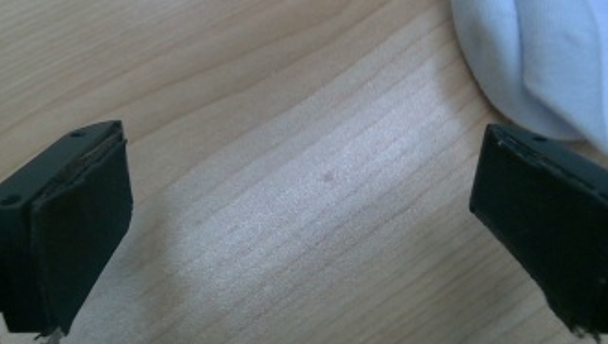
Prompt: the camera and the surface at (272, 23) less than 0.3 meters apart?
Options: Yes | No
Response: Yes

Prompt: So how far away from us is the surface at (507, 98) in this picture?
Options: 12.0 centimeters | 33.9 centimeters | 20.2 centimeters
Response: 12.0 centimeters

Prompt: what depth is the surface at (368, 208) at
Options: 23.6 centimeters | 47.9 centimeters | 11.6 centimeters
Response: 11.6 centimeters

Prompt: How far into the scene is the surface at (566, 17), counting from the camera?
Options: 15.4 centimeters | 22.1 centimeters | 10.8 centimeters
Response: 10.8 centimeters

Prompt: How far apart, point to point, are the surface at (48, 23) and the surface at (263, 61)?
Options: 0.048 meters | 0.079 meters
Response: 0.079 meters

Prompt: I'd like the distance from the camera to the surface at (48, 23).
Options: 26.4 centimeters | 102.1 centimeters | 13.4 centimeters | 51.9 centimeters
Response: 13.4 centimeters

